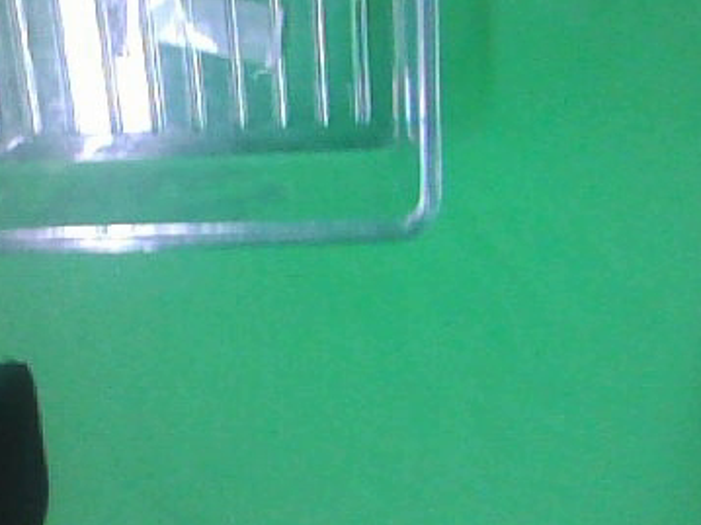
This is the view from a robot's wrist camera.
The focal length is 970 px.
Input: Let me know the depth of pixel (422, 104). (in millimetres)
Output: 253 mm.
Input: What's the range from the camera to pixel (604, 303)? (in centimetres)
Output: Estimated at 28.0 cm.
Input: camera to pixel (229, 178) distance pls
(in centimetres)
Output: Close to 26.9 cm.
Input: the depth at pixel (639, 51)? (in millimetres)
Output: Its depth is about 253 mm.
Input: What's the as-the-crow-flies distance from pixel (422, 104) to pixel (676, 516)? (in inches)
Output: I get 6.0 in.
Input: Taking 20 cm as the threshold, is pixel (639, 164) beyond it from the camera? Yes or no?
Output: yes
